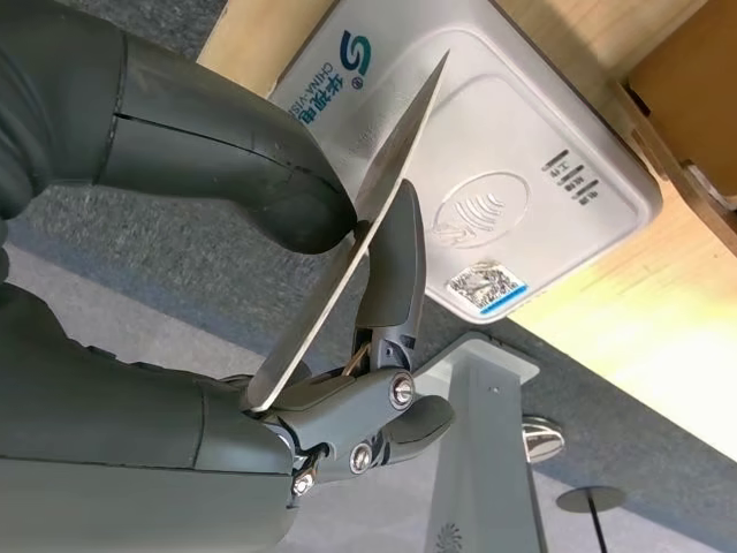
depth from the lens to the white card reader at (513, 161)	0.167 m
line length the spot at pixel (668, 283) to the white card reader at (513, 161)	0.136 m
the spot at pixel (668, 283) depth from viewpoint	0.252 m
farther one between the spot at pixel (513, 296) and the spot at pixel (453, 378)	The spot at pixel (453, 378)
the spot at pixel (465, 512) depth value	1.305 m
